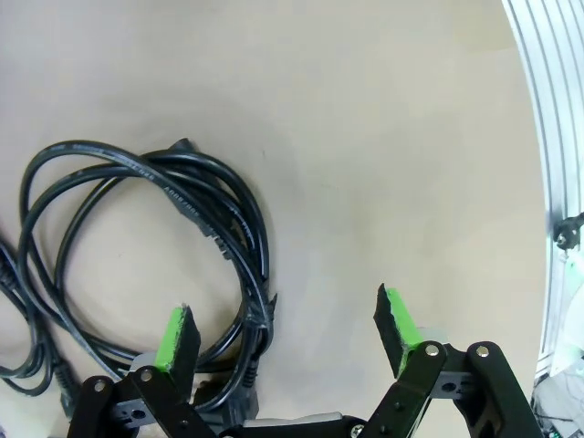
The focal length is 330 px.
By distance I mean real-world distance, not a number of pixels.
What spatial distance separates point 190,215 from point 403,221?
0.108 meters

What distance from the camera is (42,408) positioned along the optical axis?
216mm

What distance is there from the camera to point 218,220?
146mm

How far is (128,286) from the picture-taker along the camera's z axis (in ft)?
0.577

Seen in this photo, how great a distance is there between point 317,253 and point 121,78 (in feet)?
0.452

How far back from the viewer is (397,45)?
0.142 m

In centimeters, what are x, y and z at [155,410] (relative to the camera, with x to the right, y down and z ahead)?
(-3.9, 5.2, 7.6)

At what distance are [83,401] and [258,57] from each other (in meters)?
0.156

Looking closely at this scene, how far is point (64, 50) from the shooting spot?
134 millimetres

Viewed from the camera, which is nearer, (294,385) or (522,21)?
(294,385)

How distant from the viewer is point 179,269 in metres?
0.173

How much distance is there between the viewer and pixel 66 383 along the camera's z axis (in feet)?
0.611

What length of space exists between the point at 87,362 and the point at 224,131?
193 millimetres

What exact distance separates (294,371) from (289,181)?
12.0 cm

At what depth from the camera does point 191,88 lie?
146 millimetres

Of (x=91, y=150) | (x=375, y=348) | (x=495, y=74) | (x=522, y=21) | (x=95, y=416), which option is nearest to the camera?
(x=95, y=416)

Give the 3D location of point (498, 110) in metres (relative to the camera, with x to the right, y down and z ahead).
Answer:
(0.113, -0.062, 0.151)

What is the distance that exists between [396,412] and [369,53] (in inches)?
5.86

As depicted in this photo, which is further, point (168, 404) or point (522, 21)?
point (522, 21)

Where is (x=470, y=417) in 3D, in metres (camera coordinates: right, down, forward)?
(0.059, 0.065, 0.087)

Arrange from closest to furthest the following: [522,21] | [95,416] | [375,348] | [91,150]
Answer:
[95,416], [91,150], [375,348], [522,21]

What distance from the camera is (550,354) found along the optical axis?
0.389m

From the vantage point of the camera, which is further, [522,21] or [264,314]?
[522,21]
